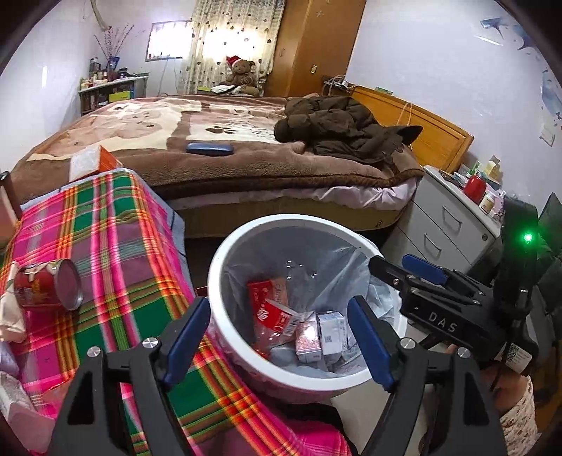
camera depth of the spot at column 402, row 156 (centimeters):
72.4
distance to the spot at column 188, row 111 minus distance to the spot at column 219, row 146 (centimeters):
34.6
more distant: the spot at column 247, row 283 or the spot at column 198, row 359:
spot at column 247, row 283
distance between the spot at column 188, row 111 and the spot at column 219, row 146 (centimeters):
62.3
